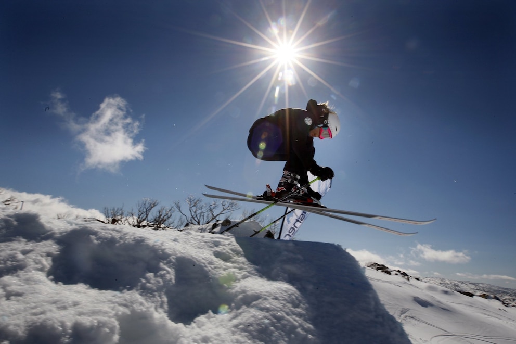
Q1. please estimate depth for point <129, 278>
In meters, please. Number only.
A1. 1.007

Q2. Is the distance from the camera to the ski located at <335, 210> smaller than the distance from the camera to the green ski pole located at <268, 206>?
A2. yes

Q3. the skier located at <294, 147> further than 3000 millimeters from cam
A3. no

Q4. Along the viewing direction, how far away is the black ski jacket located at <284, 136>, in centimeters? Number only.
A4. 222.1

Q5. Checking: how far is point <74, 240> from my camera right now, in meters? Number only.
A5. 1.049

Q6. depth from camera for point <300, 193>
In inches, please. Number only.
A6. 86.5

